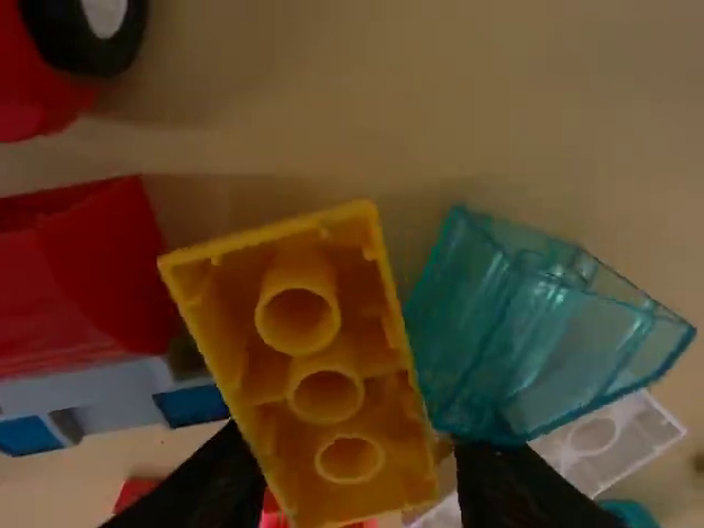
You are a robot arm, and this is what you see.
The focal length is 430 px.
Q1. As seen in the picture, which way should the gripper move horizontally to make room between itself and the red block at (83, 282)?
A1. right

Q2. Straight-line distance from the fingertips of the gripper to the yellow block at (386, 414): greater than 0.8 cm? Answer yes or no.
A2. yes

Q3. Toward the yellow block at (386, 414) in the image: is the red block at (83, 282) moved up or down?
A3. down

